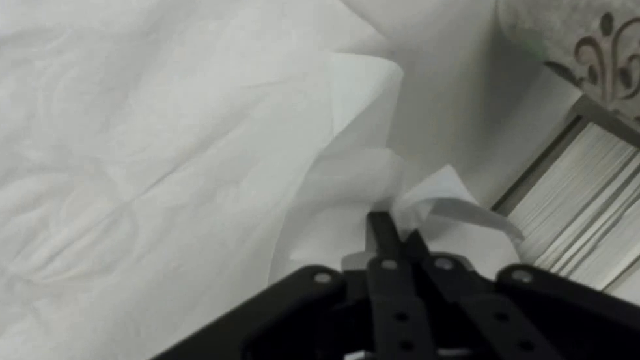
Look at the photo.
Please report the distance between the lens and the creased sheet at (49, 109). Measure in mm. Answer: 200
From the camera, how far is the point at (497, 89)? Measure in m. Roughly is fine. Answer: 0.27
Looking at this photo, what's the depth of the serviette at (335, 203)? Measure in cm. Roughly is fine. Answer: 18
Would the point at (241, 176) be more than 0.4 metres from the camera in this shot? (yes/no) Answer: no
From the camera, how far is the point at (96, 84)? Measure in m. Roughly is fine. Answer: 0.20
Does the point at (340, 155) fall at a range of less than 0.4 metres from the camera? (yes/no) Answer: yes
